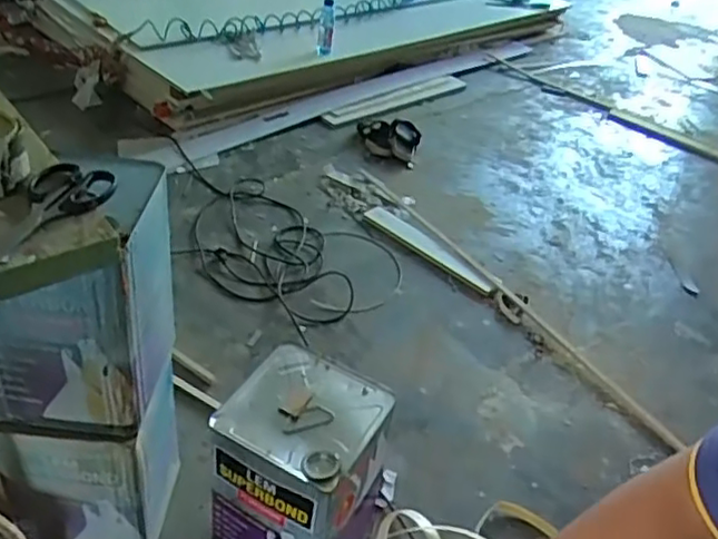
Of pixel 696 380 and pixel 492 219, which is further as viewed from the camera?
pixel 492 219

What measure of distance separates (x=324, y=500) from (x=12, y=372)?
49.2 cm

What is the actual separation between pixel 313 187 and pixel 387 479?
3.743 ft

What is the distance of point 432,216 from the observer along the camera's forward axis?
2.248m

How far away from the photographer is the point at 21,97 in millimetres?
2541

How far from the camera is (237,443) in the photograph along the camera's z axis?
1100mm

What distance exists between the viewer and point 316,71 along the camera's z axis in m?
2.629

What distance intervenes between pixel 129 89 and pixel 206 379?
1.375 meters

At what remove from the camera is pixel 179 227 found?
81.41 inches

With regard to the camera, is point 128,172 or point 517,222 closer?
point 128,172

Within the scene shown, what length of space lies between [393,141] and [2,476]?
5.780 ft

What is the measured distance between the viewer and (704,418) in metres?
1.764

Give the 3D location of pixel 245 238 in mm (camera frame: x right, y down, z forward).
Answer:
(-337, -92, 2079)

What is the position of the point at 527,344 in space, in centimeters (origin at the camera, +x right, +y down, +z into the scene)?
(43.3, 19.2, 182.4)

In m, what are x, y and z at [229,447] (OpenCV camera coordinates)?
(-0.202, 0.276, 1.109)

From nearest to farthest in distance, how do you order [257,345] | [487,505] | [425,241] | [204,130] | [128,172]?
[128,172]
[487,505]
[257,345]
[425,241]
[204,130]

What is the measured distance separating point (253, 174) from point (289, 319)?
746mm

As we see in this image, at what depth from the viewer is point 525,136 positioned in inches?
109.58

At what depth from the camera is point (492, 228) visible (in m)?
2.251

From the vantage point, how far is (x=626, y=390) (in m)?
1.780

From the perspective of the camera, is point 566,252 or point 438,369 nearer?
point 438,369

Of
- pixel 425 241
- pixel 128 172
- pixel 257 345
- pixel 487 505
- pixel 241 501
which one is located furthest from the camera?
pixel 425 241

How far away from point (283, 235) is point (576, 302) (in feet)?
2.841
